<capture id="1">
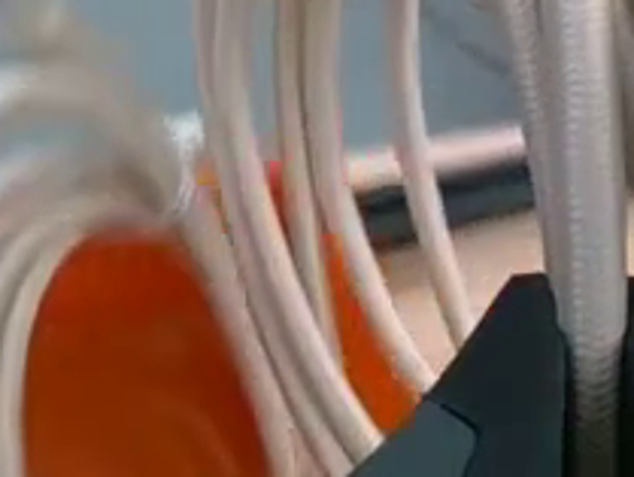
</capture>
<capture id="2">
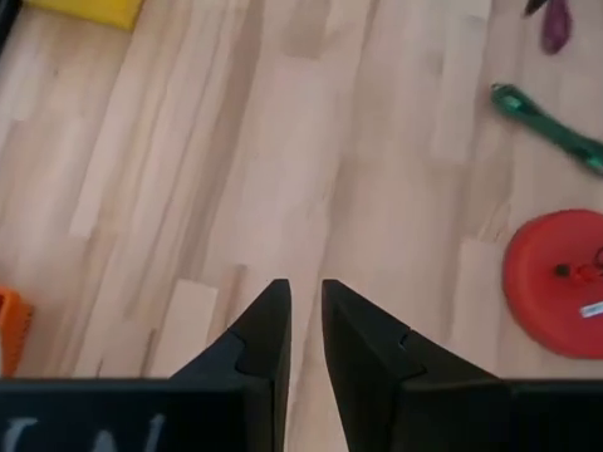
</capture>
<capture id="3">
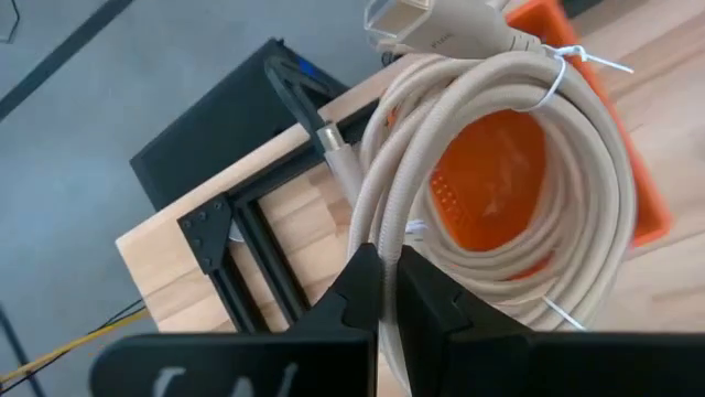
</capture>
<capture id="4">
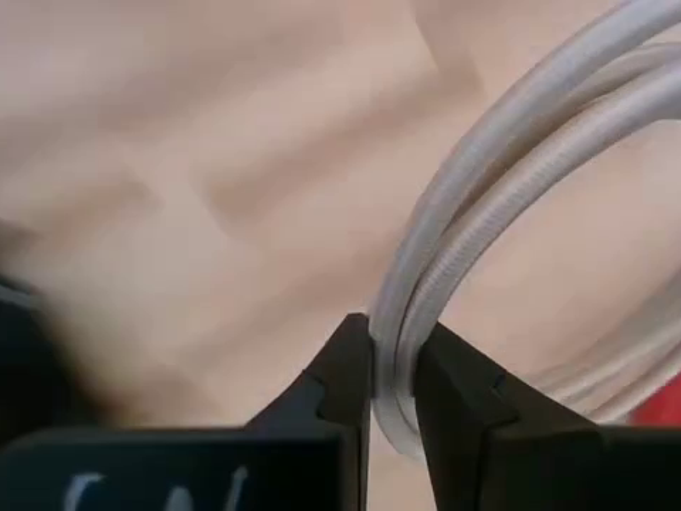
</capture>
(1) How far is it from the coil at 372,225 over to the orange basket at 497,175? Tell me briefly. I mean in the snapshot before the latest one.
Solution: About 8 inches, straight-line.
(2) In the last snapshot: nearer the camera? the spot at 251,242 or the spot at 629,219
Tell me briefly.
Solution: The spot at 251,242 is nearer the lens.
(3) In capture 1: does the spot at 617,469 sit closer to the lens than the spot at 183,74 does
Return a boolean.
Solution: true
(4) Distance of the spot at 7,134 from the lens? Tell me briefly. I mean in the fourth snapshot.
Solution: Estimated at 10 inches.
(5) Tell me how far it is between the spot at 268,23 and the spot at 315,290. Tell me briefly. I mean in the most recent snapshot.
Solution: My estimate is 7 inches.
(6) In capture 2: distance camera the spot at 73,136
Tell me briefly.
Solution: Close to 16 inches.
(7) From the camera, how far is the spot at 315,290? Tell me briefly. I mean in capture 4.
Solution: It's about 12 inches away.
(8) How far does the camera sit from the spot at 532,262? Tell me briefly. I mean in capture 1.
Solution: Maybe 15 inches.
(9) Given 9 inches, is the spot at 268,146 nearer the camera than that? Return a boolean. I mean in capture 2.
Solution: false
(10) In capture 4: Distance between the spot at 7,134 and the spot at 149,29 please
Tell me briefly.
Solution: Roughly 4 inches.
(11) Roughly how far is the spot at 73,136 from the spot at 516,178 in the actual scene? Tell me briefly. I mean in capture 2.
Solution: About 19 inches, straight-line.
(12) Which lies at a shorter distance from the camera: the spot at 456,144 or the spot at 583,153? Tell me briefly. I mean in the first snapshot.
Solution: the spot at 583,153
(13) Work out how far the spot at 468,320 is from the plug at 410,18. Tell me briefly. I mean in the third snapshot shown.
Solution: Roughly 3 inches.
